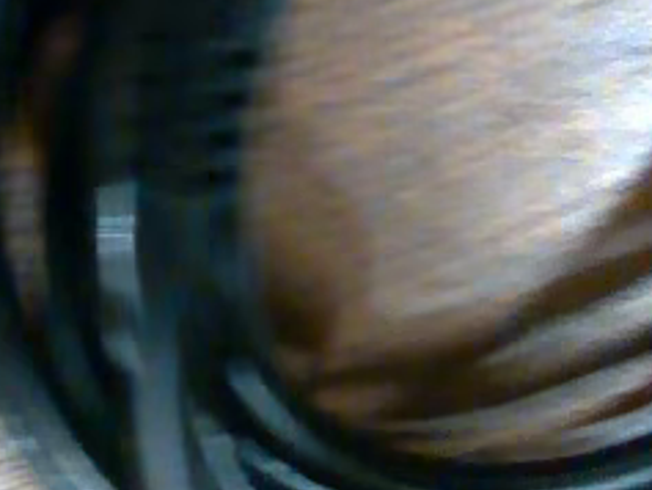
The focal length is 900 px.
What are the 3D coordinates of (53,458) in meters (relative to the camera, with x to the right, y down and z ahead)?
(-0.034, 0.026, 0.107)

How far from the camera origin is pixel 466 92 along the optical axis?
105 millimetres

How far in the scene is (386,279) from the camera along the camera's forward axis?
114 mm

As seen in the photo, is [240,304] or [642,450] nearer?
[240,304]

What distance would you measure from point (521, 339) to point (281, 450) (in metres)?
0.04

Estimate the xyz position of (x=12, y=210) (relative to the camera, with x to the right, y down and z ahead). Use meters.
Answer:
(-0.036, -0.004, 0.098)

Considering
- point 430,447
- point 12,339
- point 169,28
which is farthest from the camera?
point 430,447

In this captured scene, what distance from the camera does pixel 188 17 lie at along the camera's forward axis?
79 millimetres

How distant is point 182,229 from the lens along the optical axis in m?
0.09

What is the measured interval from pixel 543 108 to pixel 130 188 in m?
0.05

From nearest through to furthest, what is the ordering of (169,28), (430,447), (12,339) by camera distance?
(169,28), (12,339), (430,447)

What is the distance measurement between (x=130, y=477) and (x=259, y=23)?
0.06 meters

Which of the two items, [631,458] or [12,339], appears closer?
[12,339]

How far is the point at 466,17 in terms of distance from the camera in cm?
10.1

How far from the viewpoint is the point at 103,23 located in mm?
91

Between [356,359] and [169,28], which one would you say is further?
[356,359]

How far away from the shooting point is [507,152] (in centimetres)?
10.9

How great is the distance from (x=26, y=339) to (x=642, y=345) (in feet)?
0.27

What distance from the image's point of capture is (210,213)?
0.288 ft

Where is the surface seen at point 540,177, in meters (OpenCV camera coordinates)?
(0.025, -0.008, 0.112)

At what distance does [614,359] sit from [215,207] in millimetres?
66

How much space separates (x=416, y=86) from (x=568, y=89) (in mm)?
18

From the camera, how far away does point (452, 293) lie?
0.383ft
